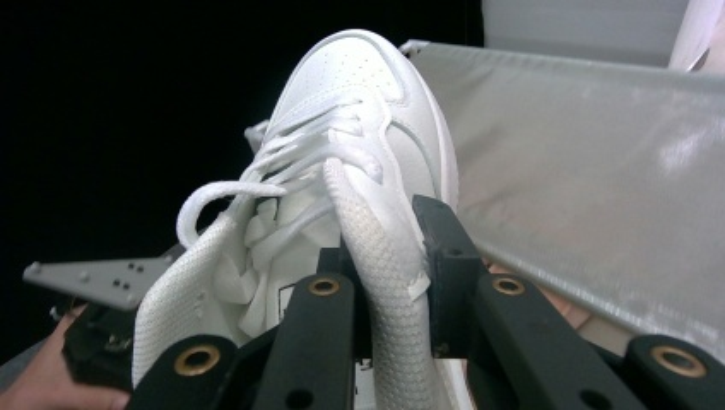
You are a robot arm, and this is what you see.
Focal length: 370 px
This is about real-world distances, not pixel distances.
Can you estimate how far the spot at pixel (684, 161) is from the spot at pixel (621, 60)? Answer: It comes to 1517mm.
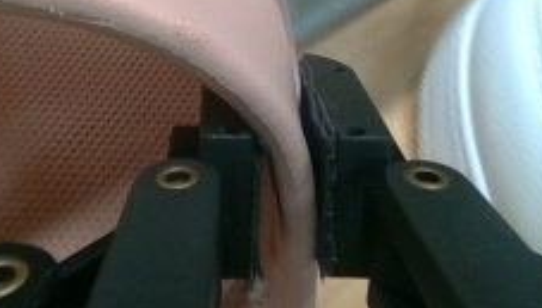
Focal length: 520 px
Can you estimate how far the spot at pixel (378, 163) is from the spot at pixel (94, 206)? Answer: It comes to 88mm.
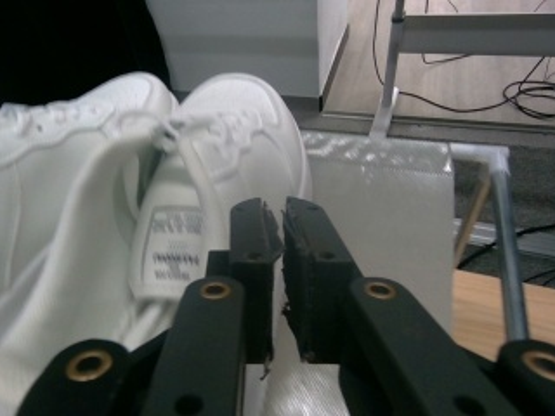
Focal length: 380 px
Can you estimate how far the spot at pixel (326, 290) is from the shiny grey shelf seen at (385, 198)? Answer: It comes to 188mm.
